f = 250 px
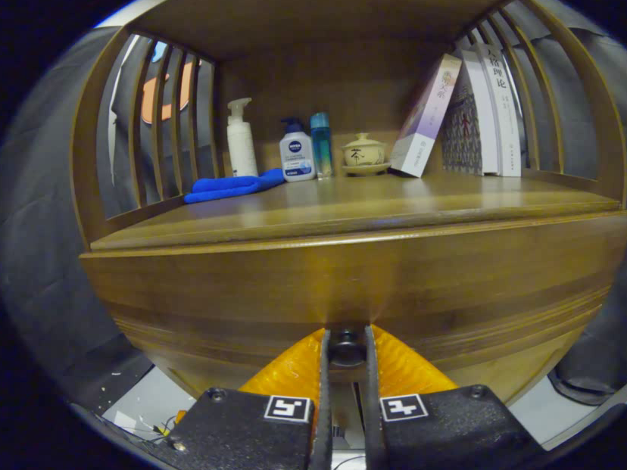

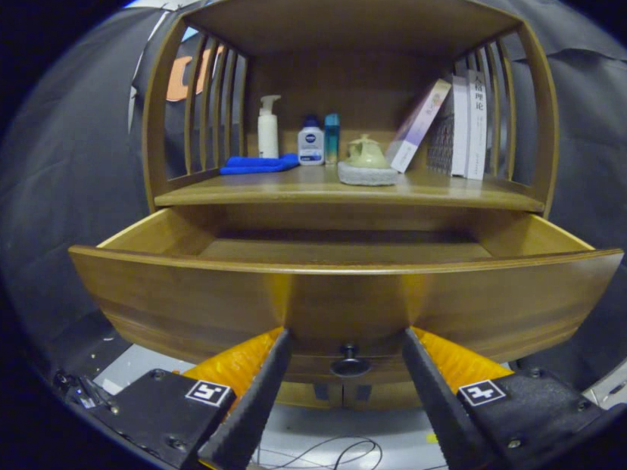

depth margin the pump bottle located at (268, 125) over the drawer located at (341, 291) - 36.9 centimeters
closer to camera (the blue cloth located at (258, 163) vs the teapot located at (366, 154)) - the teapot
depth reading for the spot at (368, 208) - 44.3 centimeters
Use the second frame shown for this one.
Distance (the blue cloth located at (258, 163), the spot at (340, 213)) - 19.8 centimeters
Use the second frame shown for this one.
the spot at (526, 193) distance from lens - 25.7 centimeters
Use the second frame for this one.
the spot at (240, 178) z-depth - 40.6 centimeters
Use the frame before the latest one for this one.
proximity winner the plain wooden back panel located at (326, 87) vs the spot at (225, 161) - the plain wooden back panel located at (326, 87)
